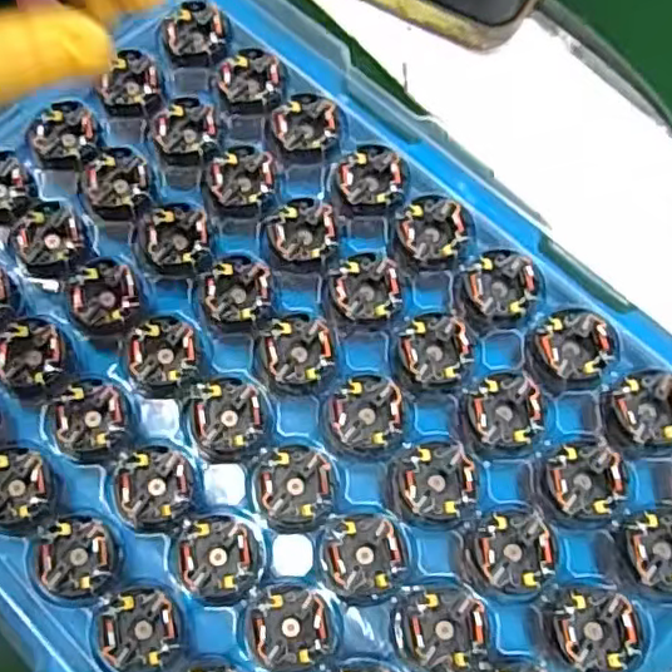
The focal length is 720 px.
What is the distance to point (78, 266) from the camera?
0.31 m

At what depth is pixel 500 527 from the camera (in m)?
0.27

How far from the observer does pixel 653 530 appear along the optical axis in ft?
0.89

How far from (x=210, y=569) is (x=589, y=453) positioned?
15.2 centimetres

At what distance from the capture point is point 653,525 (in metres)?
0.27

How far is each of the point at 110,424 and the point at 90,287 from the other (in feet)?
0.21

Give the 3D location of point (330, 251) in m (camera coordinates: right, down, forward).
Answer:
(-0.004, -0.031, 0.317)

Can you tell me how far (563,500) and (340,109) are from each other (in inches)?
7.82

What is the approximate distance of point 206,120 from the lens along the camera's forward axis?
0.34m

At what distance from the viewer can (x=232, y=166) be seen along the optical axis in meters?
0.34

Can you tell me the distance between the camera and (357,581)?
0.847 ft

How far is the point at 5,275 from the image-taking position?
1.012 ft

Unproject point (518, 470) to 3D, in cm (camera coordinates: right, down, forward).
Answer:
(7.5, 6.0, 30.2)

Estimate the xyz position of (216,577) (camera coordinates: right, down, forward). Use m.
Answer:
(-0.046, 0.093, 0.258)

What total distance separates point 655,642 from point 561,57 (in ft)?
0.97

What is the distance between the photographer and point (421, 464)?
0.917ft
